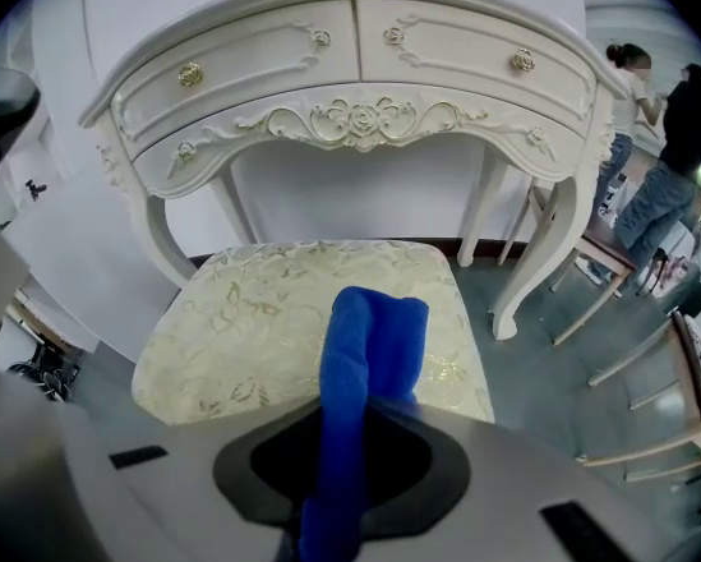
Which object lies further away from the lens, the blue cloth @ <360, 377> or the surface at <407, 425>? The blue cloth @ <360, 377>
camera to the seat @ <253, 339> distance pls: 14.0 cm
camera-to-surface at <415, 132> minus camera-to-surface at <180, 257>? -14.9 cm
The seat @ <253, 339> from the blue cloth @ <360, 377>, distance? 9.8 cm
